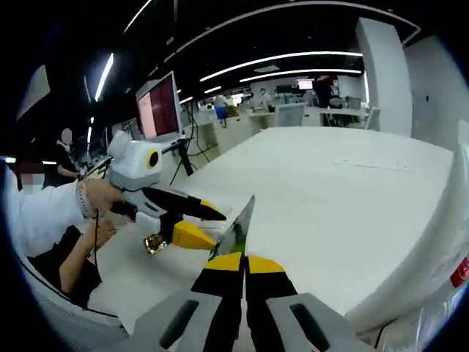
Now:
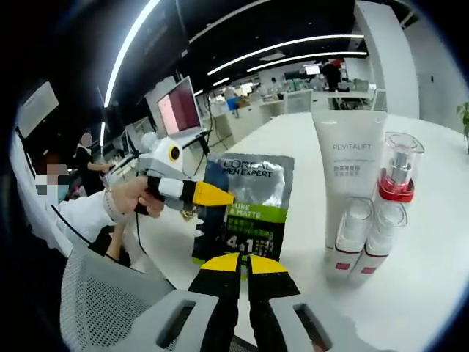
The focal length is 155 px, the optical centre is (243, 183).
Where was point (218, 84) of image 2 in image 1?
[209, 92]
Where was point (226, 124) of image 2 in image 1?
[212, 133]
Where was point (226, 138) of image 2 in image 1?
[211, 148]
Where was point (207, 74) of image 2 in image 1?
[199, 80]
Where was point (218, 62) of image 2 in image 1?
[211, 70]
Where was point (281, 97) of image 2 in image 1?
[272, 110]
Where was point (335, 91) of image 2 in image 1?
[328, 107]
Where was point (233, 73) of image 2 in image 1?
[225, 82]
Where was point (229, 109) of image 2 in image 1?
[217, 118]
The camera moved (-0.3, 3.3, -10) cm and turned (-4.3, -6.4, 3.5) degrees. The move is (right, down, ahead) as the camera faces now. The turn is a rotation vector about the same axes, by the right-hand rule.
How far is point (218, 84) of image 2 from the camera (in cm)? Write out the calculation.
In image 1: (209, 92)
Lens distortion: too large to triangulate
Depth by eye ~ 433.6 cm
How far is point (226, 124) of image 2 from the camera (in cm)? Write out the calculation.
In image 1: (212, 133)
Lens distortion: small
Without the rotation = (212, 133) rotated by (4.3, 6.4, -3.5) degrees = (226, 122)
Shift in y = 122 - 124 = -2 px, too small to triangulate
Depth by eye ~ 333.0 cm
